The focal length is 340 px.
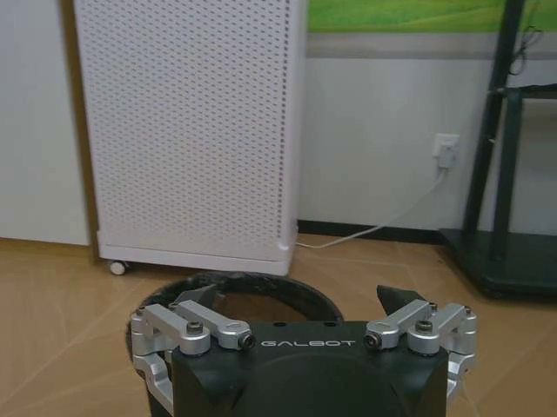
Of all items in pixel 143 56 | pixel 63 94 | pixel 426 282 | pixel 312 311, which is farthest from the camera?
pixel 426 282

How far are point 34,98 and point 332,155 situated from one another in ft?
3.204

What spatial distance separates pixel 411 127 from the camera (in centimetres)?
126.8

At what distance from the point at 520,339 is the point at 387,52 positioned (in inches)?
38.62

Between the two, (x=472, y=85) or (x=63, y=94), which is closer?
(x=63, y=94)

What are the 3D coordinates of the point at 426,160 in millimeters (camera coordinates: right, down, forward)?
(557, -201, 1291)

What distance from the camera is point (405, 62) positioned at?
3.979 feet

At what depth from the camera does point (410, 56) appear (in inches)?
47.45

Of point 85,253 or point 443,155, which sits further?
point 443,155

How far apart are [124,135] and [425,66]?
1.026m

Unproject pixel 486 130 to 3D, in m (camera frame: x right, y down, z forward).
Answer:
(0.671, -0.268, 1.100)

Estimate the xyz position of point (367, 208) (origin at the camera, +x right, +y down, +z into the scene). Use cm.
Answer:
(35.4, -1.7, 137.7)

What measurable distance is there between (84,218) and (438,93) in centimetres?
125.1

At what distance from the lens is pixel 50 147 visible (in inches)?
37.98

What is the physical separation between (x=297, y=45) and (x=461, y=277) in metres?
0.863

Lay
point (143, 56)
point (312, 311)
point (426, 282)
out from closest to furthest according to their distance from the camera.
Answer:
point (312, 311) → point (143, 56) → point (426, 282)

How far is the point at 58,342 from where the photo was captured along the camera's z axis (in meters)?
0.724

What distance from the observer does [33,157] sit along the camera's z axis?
983 millimetres

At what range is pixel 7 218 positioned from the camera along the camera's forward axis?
105.6cm

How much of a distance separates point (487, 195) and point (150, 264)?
1.236m

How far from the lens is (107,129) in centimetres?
89.8

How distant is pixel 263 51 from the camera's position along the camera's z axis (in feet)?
2.595

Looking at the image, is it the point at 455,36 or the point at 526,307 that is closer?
the point at 526,307
